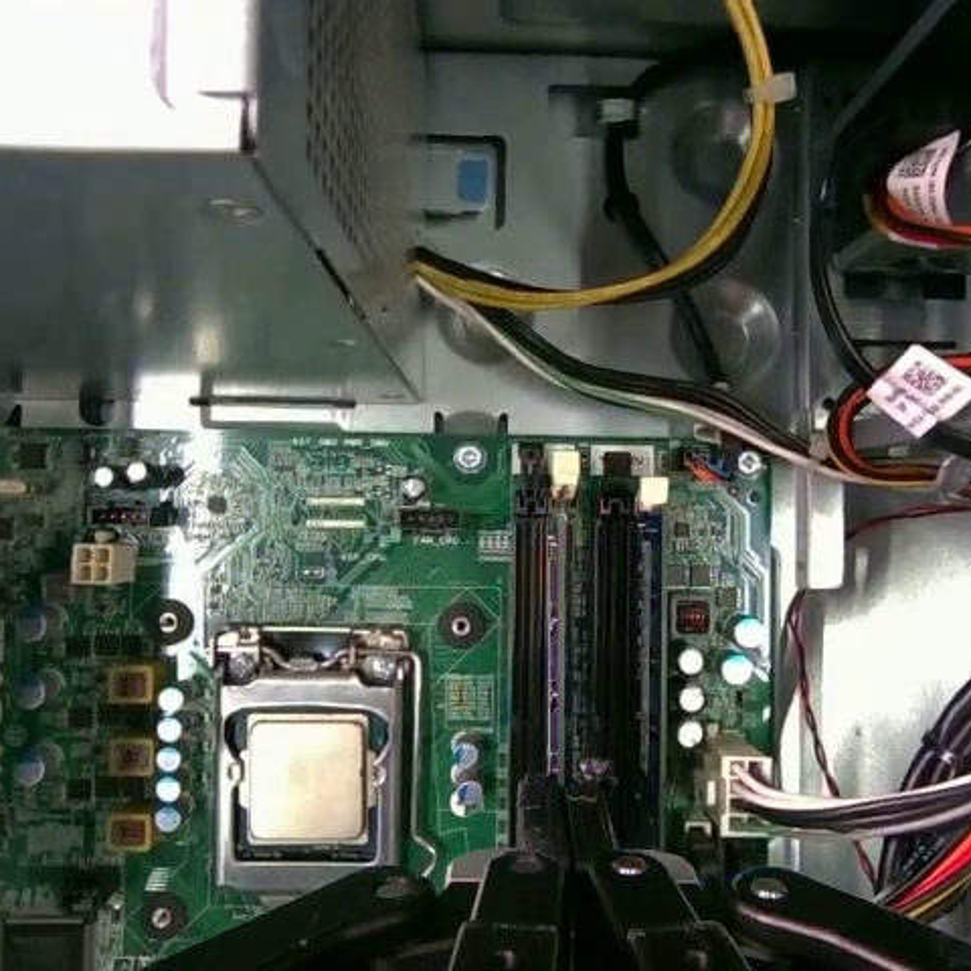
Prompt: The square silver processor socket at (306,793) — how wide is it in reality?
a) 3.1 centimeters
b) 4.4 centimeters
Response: a)

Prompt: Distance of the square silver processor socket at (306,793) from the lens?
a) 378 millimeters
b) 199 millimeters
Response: b)

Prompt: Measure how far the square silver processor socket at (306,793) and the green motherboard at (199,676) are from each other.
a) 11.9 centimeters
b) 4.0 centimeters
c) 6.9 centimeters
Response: b)

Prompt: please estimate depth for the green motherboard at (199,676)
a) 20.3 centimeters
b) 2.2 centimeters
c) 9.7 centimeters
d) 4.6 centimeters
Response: a)

